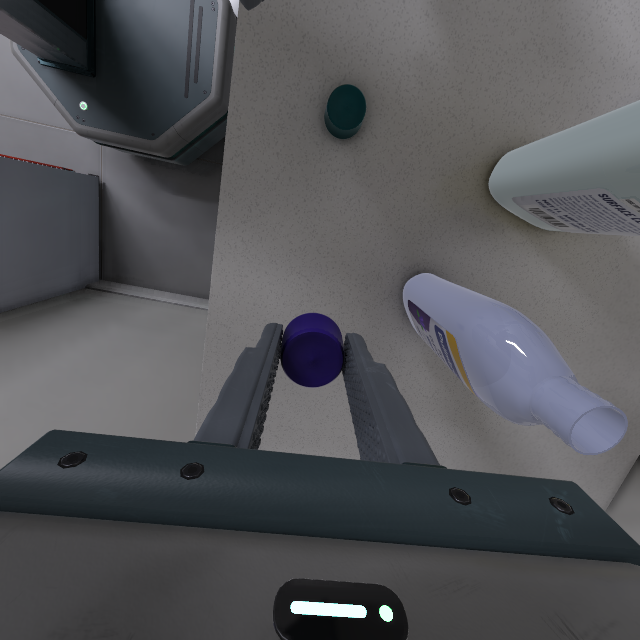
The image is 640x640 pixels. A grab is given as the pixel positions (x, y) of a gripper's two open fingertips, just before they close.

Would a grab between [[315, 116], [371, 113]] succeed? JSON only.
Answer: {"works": true}

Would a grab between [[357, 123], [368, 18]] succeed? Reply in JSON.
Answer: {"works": false, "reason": "finger_hits_object"}

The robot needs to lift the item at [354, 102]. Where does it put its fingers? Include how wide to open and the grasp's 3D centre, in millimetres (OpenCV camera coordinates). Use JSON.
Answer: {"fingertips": [[315, 105], [371, 127]], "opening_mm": 57, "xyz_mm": [23, -197, 303]}

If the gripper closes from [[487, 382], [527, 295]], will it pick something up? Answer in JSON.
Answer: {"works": false, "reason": "slips"}

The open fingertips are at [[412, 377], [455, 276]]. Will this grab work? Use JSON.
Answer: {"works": false, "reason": "slips"}

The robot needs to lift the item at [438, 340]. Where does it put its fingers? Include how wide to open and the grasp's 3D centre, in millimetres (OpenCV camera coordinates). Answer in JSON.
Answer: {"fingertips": [[443, 372], [482, 282]], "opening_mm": 90, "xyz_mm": [129, 8, 285]}

